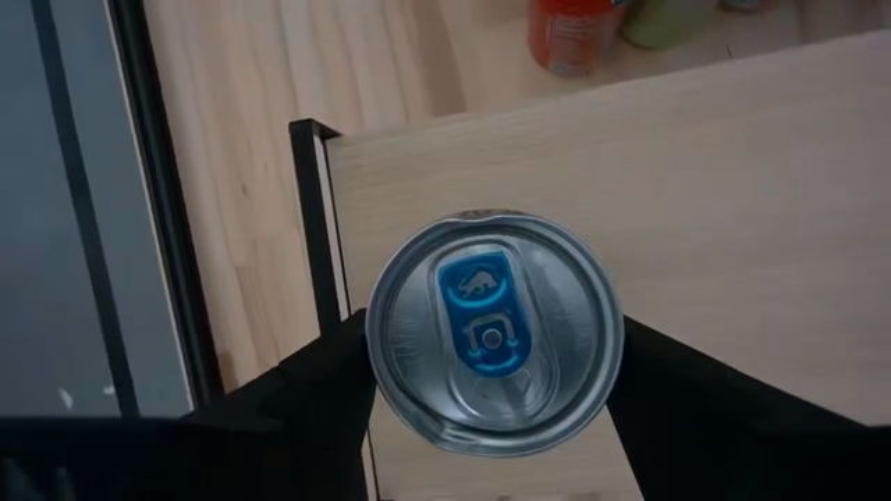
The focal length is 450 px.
how far from the canned beverage @ (490, 331) are the gripper tips right now
Use cm. -> 2.4 cm
